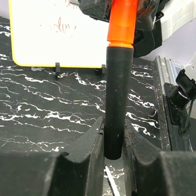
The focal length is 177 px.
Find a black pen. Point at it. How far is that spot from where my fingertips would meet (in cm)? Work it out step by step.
Where the fingertips would meet: pixel (113, 120), depth: about 14.9 cm
Black pen: pixel (116, 102), depth: about 11.1 cm
Ahead = object depth - fingertip depth = 11.1 - 14.9 = -3.8 cm
Right of the fingertips: about 0.2 cm
Down from the fingertips: about -1.6 cm
Total distance = sqrt(ahead^2 + right^2 + down^2) = sqrt((-3.8)^2 + 0.2^2 + (-1.6)^2) = 4.1 cm
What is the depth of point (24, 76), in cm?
51.6
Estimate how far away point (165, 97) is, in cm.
64.2
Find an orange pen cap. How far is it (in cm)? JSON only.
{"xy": [123, 20], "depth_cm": 9.8}
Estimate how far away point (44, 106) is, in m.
0.47
